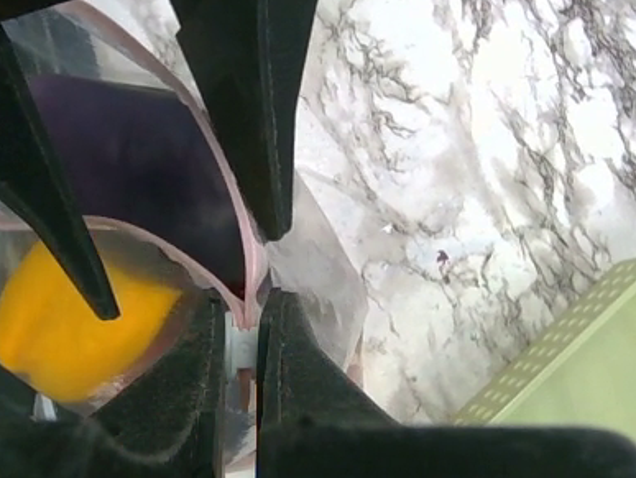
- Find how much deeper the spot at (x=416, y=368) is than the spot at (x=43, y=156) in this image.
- ~358 mm
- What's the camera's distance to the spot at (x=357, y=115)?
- ~493 mm
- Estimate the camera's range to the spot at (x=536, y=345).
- ~473 mm
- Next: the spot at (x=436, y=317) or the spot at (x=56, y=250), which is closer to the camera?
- The spot at (x=56, y=250)
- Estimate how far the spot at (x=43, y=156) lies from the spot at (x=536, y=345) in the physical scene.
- ~420 mm
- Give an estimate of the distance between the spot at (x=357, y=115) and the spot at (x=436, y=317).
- ~163 mm
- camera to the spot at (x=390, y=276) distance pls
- ~484 mm
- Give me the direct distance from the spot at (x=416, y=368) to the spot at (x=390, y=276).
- ~70 mm
